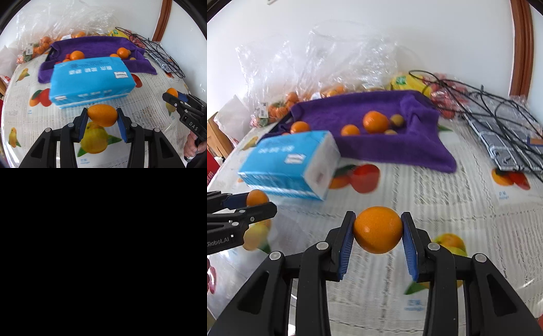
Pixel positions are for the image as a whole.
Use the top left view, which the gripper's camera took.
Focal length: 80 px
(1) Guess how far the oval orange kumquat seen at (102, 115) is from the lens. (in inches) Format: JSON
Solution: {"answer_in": 3.8}
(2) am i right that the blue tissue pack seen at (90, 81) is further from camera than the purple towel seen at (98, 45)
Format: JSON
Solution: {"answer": false}
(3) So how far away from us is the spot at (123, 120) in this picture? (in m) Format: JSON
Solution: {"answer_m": 0.082}
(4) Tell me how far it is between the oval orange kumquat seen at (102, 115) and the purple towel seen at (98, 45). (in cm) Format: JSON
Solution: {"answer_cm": 31.5}
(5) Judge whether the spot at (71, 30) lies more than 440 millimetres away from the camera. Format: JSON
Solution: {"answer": false}
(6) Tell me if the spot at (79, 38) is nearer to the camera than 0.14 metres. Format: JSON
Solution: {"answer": false}
